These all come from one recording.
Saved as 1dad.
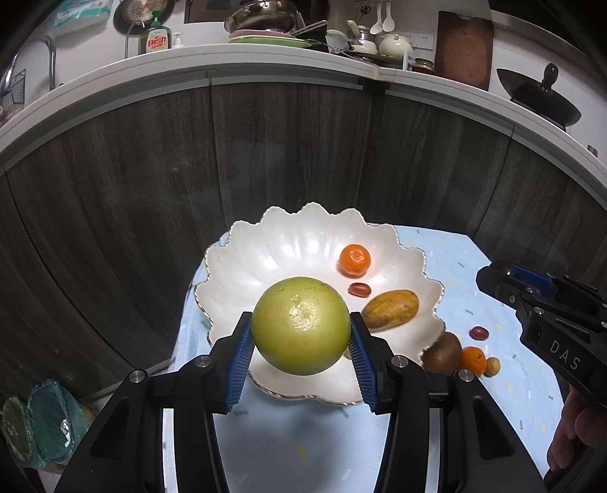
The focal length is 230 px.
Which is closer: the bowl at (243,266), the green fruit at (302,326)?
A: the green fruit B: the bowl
A
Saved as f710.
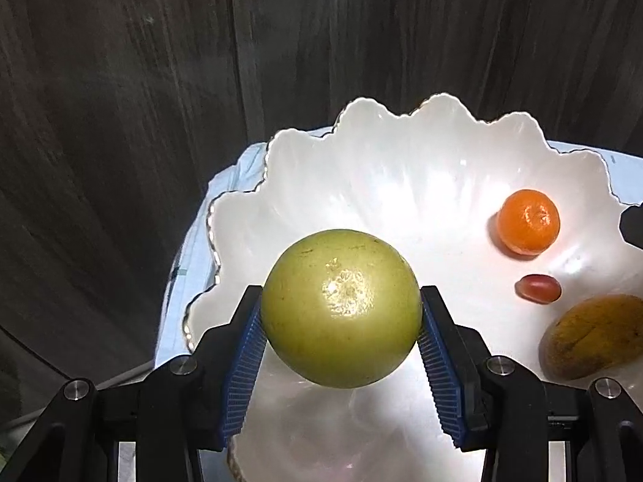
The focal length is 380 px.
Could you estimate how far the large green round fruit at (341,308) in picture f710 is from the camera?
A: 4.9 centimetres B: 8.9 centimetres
B
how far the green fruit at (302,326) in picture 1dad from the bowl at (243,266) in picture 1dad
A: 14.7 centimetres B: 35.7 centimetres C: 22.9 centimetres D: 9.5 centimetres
C
